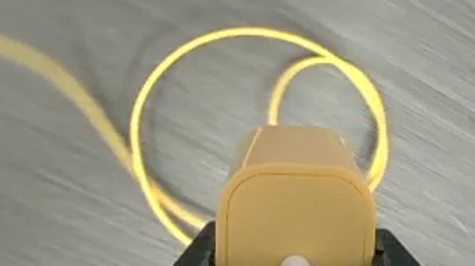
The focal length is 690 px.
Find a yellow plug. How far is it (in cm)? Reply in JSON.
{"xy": [297, 198], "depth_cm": 11.8}
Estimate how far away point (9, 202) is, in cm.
29.3
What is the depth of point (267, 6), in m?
0.281
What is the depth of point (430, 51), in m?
0.293
